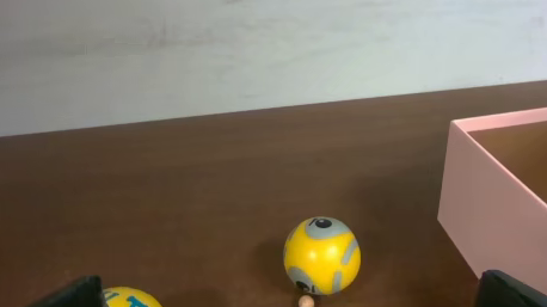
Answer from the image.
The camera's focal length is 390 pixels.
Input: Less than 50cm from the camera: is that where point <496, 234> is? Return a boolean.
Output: true
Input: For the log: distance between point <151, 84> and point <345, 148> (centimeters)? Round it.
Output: ~32cm
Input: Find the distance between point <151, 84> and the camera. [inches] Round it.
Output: ~24in
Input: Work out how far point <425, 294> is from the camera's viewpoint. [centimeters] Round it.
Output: ~28cm
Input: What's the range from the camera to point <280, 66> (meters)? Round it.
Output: ~0.59m
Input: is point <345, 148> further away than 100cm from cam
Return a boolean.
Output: false
